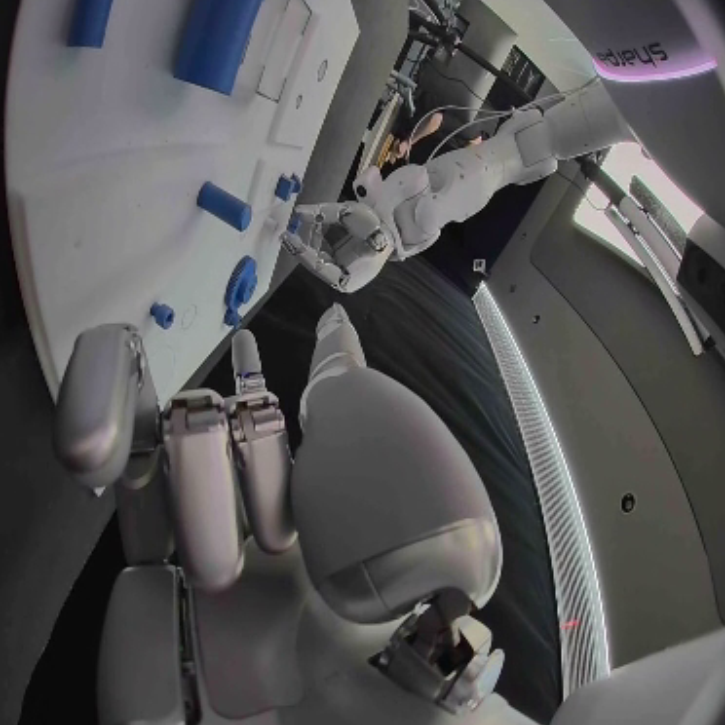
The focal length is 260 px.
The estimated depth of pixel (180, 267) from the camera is 158 millimetres.
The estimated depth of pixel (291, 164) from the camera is 285 millimetres.
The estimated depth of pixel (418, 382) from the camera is 1509 millimetres.
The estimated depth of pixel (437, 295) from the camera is 2844 millimetres.
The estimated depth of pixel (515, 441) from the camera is 1859 millimetres.
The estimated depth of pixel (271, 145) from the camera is 221 millimetres.
